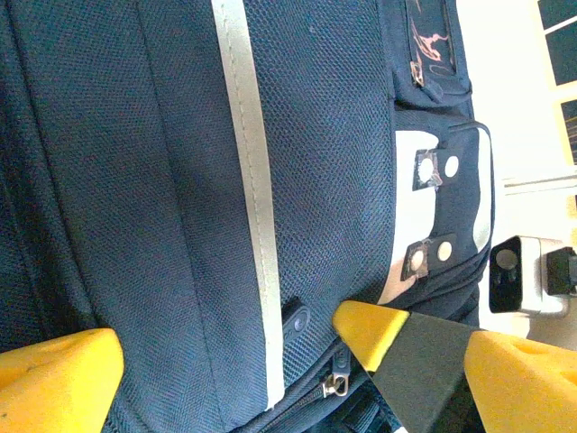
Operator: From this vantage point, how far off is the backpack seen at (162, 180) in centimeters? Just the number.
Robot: 10.4
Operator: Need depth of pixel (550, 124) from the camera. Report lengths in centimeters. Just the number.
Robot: 55.9
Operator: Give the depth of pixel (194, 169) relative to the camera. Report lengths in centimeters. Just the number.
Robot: 11.0
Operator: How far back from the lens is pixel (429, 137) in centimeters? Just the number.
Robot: 22.1
